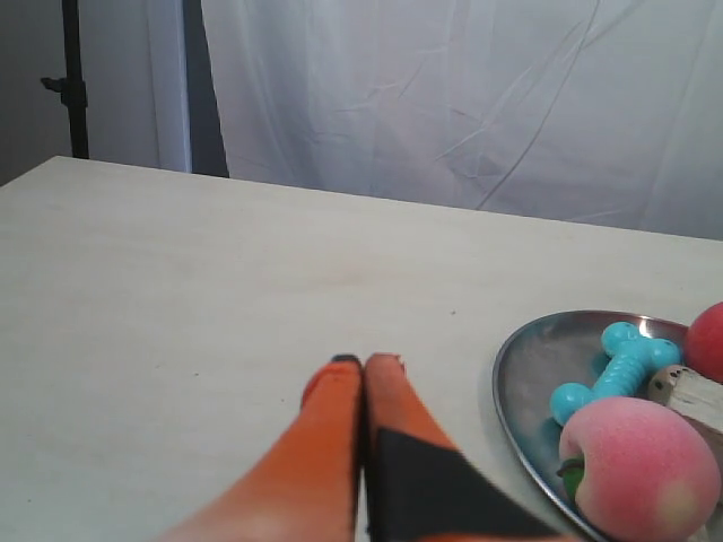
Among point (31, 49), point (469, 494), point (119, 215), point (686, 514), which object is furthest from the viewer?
point (31, 49)

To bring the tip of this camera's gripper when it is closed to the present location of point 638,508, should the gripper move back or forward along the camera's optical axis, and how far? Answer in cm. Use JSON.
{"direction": "forward", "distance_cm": 16.1}

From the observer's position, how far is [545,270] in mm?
590

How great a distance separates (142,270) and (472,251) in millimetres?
339

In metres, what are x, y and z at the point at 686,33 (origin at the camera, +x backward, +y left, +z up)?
(-0.689, -0.400, 0.261)

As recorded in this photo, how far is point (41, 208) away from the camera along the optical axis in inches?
23.65

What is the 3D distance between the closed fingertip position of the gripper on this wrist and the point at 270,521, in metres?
0.06

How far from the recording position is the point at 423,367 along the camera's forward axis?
0.43 metres

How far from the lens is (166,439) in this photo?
346 mm

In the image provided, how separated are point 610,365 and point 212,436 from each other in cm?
29.3

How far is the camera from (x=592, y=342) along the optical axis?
1.565 ft

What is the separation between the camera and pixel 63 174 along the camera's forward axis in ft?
2.24

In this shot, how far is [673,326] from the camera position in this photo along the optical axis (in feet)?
1.62

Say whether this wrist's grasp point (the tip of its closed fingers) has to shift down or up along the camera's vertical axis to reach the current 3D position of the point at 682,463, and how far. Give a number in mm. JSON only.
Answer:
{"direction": "down", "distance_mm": 77}

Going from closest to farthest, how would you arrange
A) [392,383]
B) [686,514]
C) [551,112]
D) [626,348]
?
[392,383] < [686,514] < [626,348] < [551,112]

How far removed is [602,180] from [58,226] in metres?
0.70

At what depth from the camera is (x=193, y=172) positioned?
3.616 feet

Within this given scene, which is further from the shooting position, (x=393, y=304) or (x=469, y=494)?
(x=393, y=304)

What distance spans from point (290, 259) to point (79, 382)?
227 mm

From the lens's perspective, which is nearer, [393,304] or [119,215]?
[393,304]

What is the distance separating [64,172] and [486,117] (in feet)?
1.83

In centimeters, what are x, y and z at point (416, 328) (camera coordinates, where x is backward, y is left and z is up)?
(-47.5, -4.8, -7.0)

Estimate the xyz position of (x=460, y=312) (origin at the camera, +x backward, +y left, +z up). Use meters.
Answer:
(-0.502, -0.091, -0.060)

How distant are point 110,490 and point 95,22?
3.017 feet

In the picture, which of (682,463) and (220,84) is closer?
(682,463)

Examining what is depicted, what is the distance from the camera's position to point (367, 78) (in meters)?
0.79

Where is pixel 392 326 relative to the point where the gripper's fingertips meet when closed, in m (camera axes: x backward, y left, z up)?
(-0.351, -0.026, -0.037)
